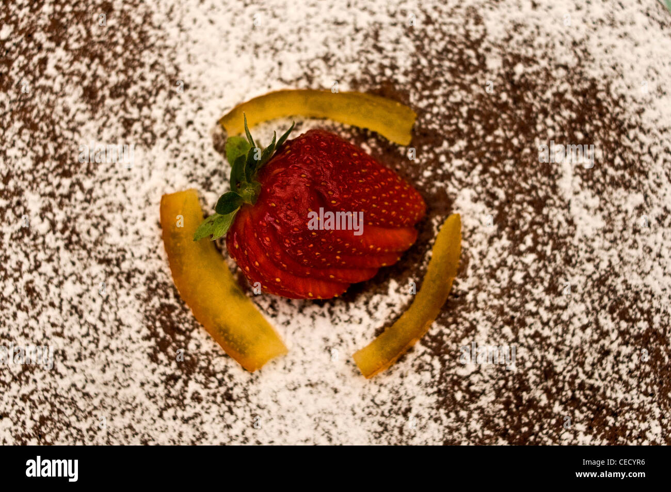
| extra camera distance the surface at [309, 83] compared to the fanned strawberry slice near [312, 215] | 1.0 in |
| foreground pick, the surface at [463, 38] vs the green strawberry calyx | The green strawberry calyx |
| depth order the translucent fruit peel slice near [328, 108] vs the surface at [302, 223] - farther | The translucent fruit peel slice near [328, 108] |
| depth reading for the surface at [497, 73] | 6.7 in |
